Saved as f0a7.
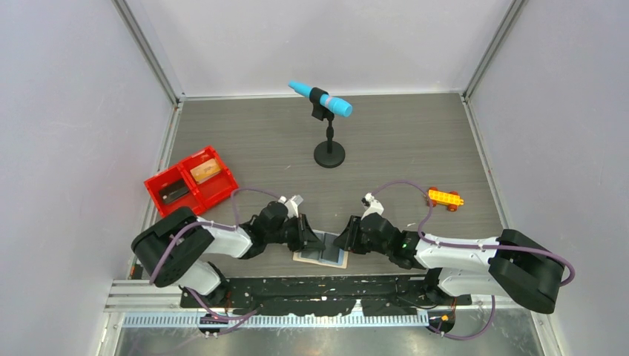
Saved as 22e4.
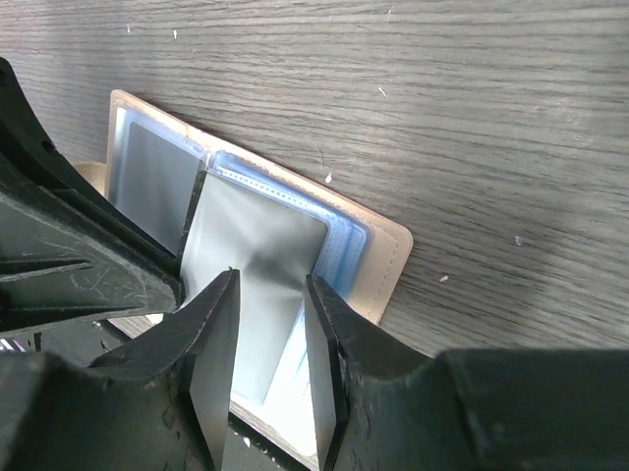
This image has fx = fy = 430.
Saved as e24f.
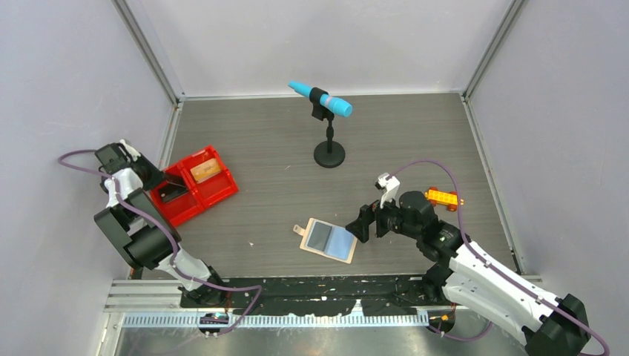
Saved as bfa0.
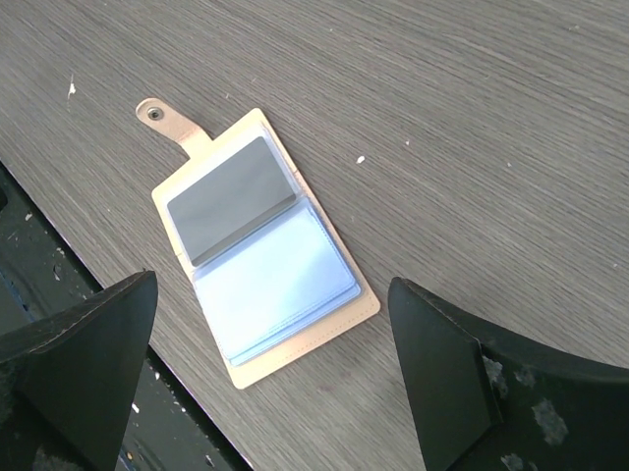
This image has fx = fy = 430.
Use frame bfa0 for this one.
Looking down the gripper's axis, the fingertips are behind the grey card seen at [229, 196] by 0.12 metres.
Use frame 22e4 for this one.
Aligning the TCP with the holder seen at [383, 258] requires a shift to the right.
